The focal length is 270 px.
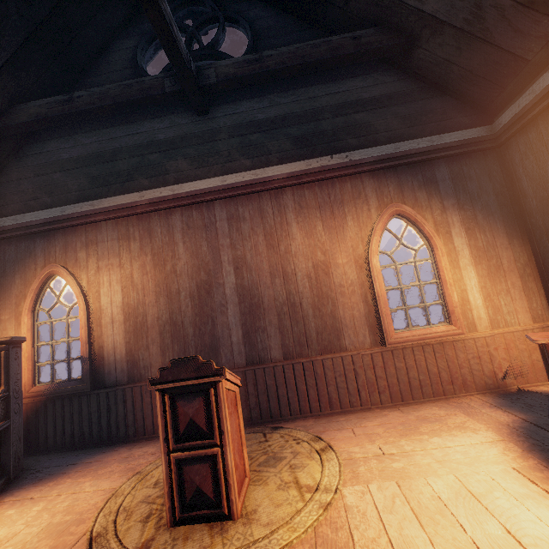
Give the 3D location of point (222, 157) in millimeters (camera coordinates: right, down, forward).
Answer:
(-950, -2143, 5023)

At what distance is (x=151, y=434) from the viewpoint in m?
4.35

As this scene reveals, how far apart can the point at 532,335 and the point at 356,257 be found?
2.39 metres

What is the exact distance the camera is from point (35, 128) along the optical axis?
195 inches

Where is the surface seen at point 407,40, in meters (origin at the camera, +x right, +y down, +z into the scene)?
(2.15, -3.77, 4.42)

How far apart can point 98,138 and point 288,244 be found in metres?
4.27

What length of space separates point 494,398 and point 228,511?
3.78 metres

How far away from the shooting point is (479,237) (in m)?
4.40

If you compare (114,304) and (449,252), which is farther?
(114,304)

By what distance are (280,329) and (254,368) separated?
0.73m

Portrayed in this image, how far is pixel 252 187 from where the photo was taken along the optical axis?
4.79 metres

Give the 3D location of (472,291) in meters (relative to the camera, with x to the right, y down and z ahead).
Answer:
(3.09, 0.26, 4.29)

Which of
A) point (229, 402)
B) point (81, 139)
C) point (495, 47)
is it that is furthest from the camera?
point (81, 139)

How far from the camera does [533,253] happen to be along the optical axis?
4.29 metres

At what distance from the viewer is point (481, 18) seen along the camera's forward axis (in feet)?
12.1

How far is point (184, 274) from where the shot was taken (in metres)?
4.72

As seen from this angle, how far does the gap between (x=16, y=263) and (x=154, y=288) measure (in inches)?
106

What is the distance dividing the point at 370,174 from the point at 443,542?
179 inches

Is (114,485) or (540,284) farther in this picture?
(540,284)

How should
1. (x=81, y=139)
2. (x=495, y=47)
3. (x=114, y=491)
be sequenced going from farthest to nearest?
(x=81, y=139)
(x=495, y=47)
(x=114, y=491)

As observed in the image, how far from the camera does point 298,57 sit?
4.54 metres

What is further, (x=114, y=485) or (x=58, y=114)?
(x=58, y=114)

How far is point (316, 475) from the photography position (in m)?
2.65
